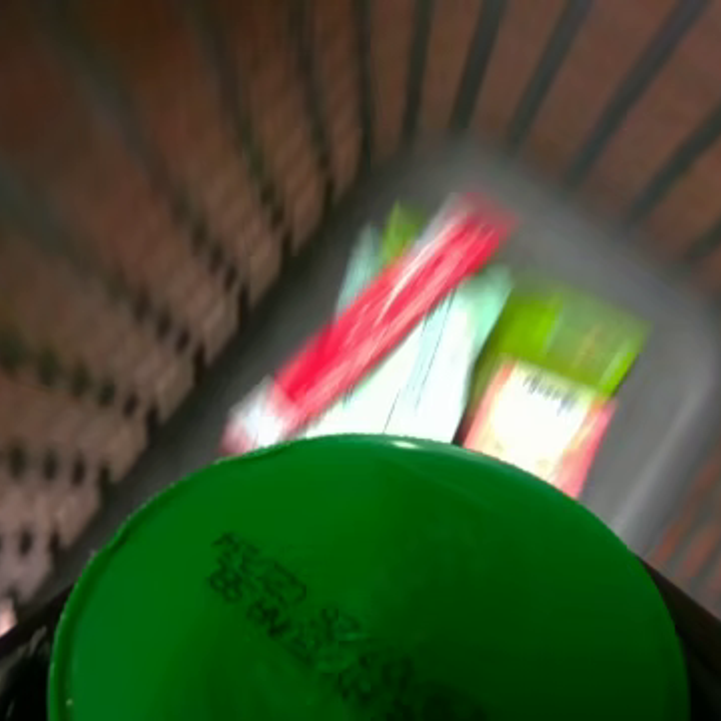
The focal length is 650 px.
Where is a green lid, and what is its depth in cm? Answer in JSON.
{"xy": [363, 577], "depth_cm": 7.5}
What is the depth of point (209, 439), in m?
0.326
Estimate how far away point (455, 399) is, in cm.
30.2
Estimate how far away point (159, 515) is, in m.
0.080
